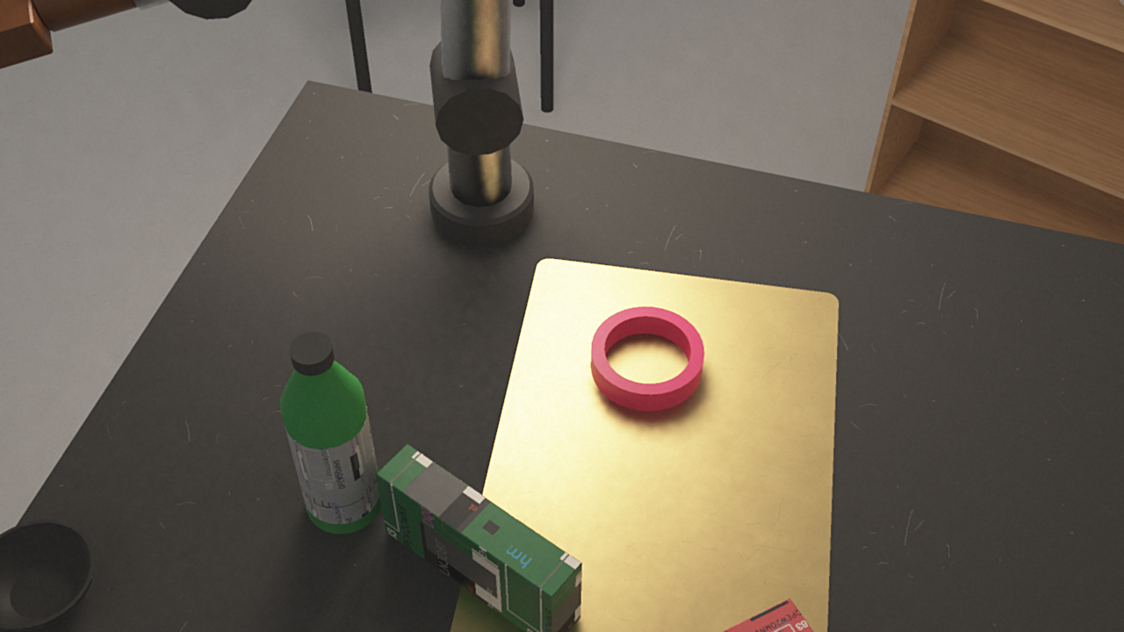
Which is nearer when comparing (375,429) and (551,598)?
(551,598)

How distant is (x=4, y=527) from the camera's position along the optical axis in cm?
215.9

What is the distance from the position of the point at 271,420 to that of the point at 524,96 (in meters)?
1.833

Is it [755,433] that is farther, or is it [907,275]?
[907,275]

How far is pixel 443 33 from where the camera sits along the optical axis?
3.684ft

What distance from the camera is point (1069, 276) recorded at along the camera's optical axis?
124.9 cm

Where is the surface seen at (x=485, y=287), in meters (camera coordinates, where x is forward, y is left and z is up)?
(1.237, 0.072, 0.027)

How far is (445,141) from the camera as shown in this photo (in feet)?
3.846

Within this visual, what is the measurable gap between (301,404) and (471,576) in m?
0.187

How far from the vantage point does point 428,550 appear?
1.029 m

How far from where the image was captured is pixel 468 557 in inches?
38.81

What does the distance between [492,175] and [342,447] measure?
353 millimetres

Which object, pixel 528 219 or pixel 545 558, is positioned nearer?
pixel 545 558

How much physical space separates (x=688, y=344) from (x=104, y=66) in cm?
216.9

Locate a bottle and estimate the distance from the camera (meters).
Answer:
(329,437), 0.963 meters

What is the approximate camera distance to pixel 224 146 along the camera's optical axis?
9.060 feet

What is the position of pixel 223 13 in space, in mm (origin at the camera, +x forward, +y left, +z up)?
(1085, 278, 248)

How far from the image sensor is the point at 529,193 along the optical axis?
127.1 centimetres
